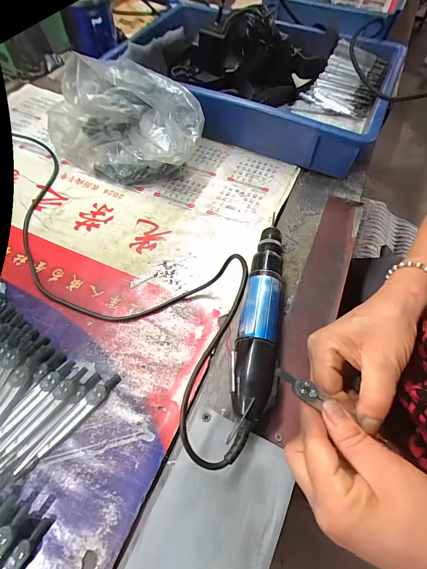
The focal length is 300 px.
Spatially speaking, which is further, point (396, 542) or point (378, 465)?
point (378, 465)

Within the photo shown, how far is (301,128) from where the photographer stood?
39.2 centimetres

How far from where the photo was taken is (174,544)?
0.225 m

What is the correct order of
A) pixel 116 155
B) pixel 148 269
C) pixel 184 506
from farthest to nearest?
pixel 116 155
pixel 148 269
pixel 184 506

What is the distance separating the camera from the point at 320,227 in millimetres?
393

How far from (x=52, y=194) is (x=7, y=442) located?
1.022 feet

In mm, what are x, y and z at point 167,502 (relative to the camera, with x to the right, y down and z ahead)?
(-36, 171, 238)

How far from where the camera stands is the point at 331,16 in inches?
22.13

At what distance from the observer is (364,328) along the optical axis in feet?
0.781

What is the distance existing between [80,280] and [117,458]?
0.195 metres

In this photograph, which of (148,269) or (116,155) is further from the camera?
(116,155)

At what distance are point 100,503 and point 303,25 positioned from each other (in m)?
0.733

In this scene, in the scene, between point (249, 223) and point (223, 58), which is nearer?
point (249, 223)

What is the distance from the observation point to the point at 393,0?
843mm

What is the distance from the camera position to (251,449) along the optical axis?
25.9 cm

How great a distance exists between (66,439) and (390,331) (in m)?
0.286

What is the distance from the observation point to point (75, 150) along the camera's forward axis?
0.457m

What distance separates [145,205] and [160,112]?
12.9 centimetres

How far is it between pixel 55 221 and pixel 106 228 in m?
0.071

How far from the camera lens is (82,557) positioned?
22.8 centimetres

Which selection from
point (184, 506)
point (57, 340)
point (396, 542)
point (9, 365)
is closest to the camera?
point (396, 542)

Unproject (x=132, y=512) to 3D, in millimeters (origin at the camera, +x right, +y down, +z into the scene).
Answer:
(-64, 180, 239)

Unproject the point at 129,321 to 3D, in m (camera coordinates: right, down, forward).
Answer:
(-0.091, 0.040, 0.328)
